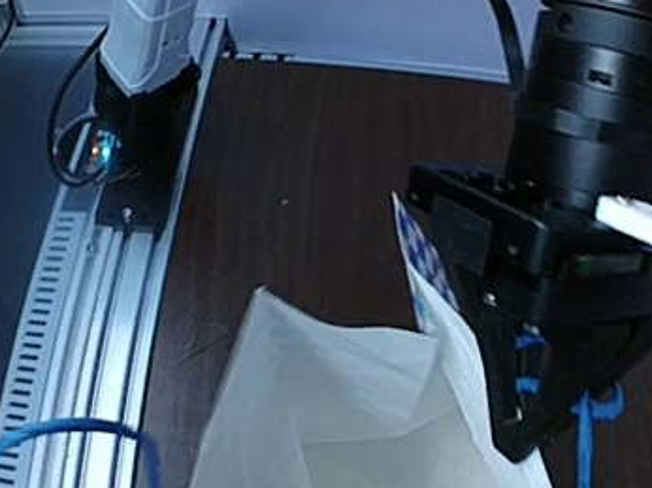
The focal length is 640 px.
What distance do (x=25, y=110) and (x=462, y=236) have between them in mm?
642

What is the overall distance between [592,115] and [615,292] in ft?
0.164

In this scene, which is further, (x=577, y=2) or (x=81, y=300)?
(x=81, y=300)

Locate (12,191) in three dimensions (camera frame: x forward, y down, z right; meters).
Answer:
(0.607, -0.054, -0.325)

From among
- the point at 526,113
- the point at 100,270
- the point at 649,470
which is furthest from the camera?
the point at 100,270

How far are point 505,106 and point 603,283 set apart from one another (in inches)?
23.46

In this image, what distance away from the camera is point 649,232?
5.95 inches

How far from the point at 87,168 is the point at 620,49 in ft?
1.887

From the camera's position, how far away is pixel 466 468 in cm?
44.6

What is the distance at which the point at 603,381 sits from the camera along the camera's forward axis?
19.4 centimetres

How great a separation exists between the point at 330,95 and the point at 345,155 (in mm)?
89

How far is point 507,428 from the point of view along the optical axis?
220mm

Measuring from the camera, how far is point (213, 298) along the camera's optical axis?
56.2 cm

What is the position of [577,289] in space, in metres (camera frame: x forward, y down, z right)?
(0.157, 0.012, 0.065)

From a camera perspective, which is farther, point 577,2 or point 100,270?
point 100,270

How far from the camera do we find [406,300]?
57.2 cm

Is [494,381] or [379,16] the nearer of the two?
[494,381]

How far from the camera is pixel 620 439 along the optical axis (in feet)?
1.662

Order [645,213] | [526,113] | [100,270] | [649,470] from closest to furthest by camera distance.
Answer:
[645,213], [526,113], [649,470], [100,270]

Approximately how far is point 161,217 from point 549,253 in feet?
1.620

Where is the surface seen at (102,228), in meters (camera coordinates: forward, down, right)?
(0.590, -0.014, -0.214)

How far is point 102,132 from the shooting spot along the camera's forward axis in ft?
2.005

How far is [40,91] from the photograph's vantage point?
0.684m
